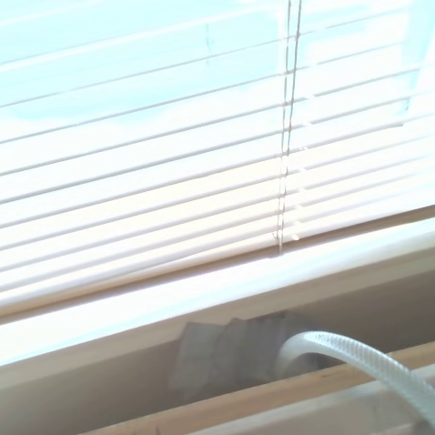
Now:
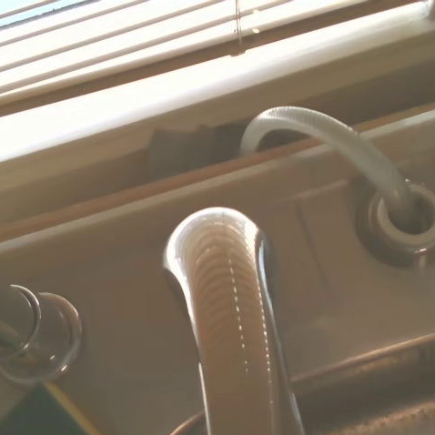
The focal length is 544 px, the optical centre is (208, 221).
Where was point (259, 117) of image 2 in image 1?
[306, 337]
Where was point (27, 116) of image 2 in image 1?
[61, 315]
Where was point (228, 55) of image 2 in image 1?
[267, 258]
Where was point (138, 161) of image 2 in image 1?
[166, 353]
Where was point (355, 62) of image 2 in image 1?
[390, 264]
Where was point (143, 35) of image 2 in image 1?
[187, 244]
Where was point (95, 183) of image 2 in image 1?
[119, 374]
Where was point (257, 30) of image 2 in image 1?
[296, 237]
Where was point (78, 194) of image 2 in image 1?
[100, 385]
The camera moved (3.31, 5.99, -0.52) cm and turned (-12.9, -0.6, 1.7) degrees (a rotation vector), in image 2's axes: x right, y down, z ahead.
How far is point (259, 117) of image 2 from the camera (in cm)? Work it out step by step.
Same point in image 1: (306, 337)
Lens distortion: small
Without the rotation = (306, 337) rotated by (12.9, 0.6, -1.7) degrees = (311, 210)
Parallax in y = 210 - 117 = 93 px
Pixels from centre = 210 - 221 = -11 px
Depth = (focal length * move down - pixels from centre * move ahead) / parallax = (544 * 5.99 - (-11) * (-0.52)) / 93 = (3258.56 - 5.72) / 93 = 3252.84 / 93 = 35.0 cm
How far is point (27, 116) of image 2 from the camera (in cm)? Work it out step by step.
Same point in image 1: (61, 315)
Lens distortion: small
Without the rotation = (61, 315) rotated by (12.9, 0.6, -1.7) degrees = (70, 196)
Parallax in y = 196 - 116 = 80 px
Pixels from centre = 196 - 221 = -25 px
Depth = (focal length * move down - pixels from centre * move ahead) / parallax = (544 * 5.99 - (-25) * (-0.52)) / 80 = (3258.56 - 13) / 80 = 3245.56 / 80 = 40.6 cm
